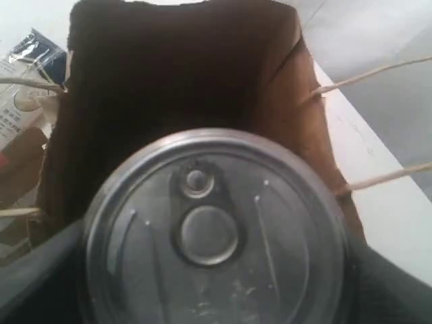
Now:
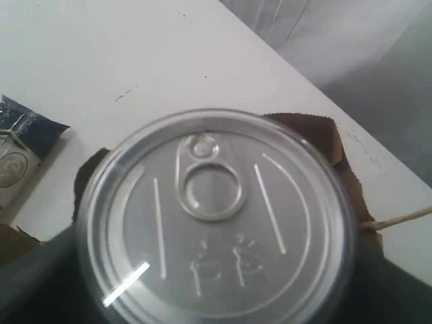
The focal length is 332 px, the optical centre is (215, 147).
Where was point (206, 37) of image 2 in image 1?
hidden
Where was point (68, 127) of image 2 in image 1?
hidden
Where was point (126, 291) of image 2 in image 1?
moved
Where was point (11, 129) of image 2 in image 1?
[38, 60]
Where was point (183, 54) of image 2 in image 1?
hidden
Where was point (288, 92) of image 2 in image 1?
hidden
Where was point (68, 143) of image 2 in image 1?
hidden
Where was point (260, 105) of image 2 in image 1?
hidden
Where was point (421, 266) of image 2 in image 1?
[396, 252]
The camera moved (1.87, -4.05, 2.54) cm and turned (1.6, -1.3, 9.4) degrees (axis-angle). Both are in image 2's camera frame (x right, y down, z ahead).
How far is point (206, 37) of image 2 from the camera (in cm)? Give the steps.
Match in image 1: hidden, so can't triangulate
Estimated depth ≈ 55.5 cm
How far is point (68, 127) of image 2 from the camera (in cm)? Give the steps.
Match in image 1: hidden, so can't triangulate
Estimated depth ≈ 44.4 cm
